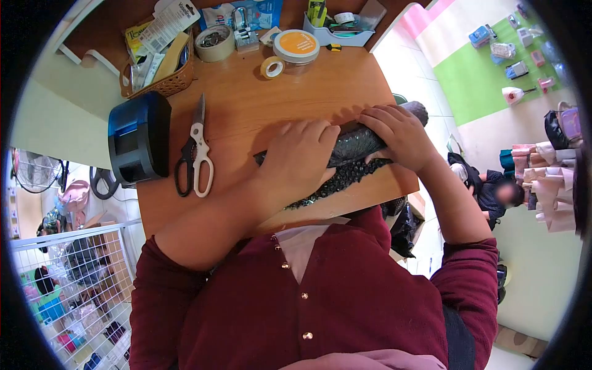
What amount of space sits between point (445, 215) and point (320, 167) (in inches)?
9.84

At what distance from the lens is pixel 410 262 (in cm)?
115.0

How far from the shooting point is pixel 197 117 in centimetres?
30.1

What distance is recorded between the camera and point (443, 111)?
1.215m

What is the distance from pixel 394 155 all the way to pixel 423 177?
0.071 meters

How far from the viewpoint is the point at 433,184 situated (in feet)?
0.894

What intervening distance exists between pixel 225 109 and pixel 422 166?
0.371 meters

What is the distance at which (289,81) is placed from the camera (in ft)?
1.123

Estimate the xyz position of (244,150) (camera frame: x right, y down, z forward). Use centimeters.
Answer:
(-9.3, -7.2, 32.1)

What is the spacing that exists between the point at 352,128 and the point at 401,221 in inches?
26.12

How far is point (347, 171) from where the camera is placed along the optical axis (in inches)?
13.37

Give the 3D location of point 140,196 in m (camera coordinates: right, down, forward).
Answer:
(-0.320, 0.011, 0.288)

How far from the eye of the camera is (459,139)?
1.230 meters

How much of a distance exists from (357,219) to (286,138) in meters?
0.308

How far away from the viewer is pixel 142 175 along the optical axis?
0.261m

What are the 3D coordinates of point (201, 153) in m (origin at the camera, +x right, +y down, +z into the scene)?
(-0.170, -0.068, 0.301)

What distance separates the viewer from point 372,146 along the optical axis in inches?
11.56
